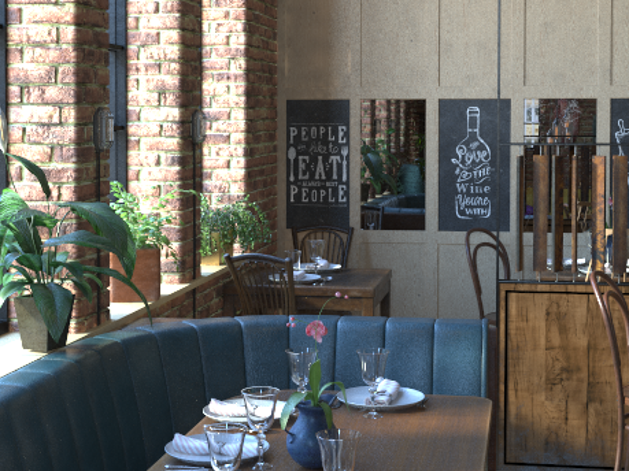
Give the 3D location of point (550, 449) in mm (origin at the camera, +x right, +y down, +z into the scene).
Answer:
(1018, 920, 5269)

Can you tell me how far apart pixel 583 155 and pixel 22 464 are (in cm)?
449

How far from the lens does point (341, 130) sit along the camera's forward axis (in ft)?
23.2

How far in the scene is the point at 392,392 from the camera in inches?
148

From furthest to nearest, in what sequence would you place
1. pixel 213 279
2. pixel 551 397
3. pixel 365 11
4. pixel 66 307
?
pixel 365 11
pixel 213 279
pixel 551 397
pixel 66 307

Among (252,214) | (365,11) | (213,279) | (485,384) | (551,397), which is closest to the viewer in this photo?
(485,384)

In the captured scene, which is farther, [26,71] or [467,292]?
[467,292]

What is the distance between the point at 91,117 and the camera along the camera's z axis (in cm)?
408

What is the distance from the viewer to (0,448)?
2999 mm

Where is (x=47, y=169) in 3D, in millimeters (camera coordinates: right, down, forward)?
(-885, -221, 3995)

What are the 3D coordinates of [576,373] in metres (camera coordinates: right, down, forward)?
(1.12, 0.59, 5.22)

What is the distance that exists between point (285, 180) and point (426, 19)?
4.11ft

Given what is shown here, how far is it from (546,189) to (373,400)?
76.0 inches

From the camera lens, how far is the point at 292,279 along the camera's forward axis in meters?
5.48

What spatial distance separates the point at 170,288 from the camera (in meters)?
5.11

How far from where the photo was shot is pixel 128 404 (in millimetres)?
3852

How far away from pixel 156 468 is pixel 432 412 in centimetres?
93

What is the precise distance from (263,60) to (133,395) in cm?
320

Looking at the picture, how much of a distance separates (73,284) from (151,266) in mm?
725

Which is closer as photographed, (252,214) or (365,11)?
(252,214)

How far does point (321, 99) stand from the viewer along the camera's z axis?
23.2 feet

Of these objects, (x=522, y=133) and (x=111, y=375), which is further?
(x=522, y=133)

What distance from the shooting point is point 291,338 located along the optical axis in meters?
4.28
